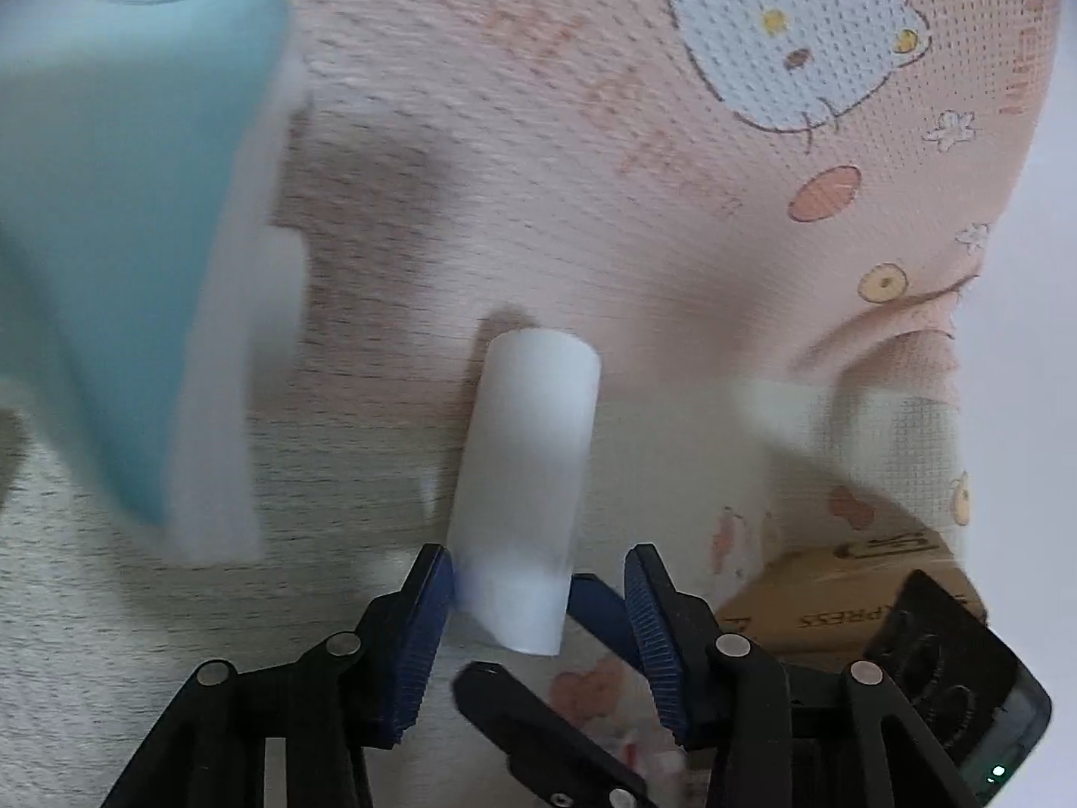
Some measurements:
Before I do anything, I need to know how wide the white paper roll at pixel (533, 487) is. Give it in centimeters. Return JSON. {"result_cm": 3.9}
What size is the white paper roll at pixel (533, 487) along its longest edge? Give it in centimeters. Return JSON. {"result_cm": 9.7}
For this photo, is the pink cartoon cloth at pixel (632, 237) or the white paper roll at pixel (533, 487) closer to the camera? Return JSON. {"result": "white paper roll"}
